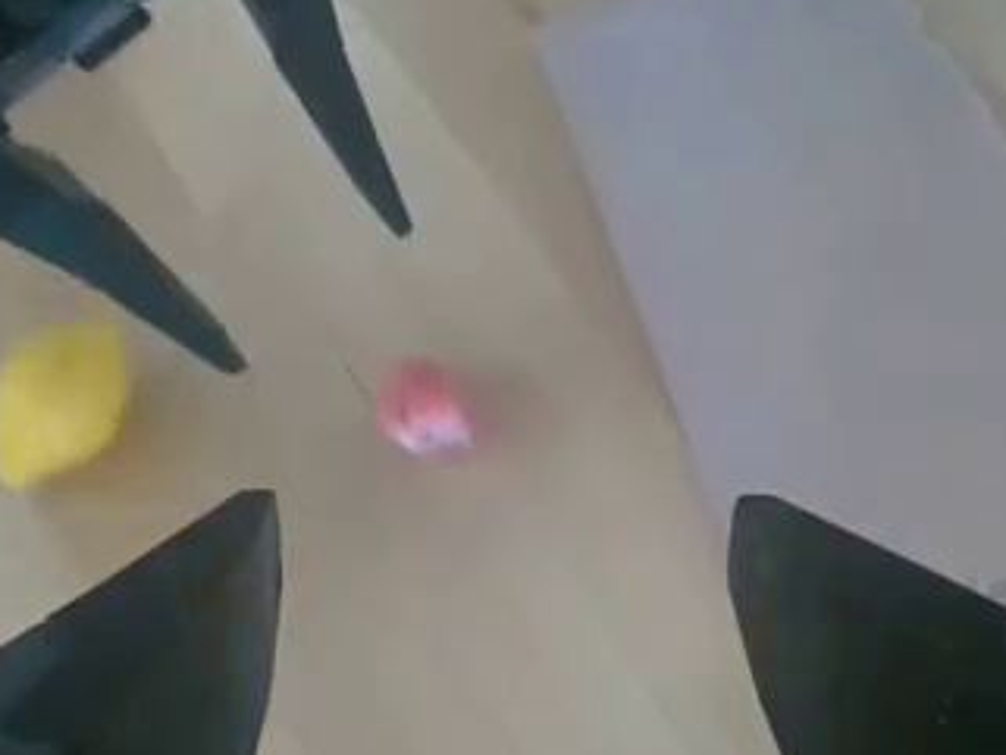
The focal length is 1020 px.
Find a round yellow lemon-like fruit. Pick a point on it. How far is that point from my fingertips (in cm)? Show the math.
Where the fingertips would meet: at (528, 562), depth ≈ 10.9 cm
Round yellow lemon-like fruit: at (67, 374), depth ≈ 32.1 cm
Ahead = object depth − fingertip depth = 32.1 − 10.9 = 21.2 cm
Right of the fingertips ≈ -12.5 cm
Down from the fingertips ≈ -2.3 cm
Straight-line distance = √(ahead² + right² + down²) = √(21.2² + (-12.5)² + (-2.3)²) = 24.7 cm
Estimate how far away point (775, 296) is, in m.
0.293
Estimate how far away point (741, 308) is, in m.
0.295
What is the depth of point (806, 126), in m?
0.313
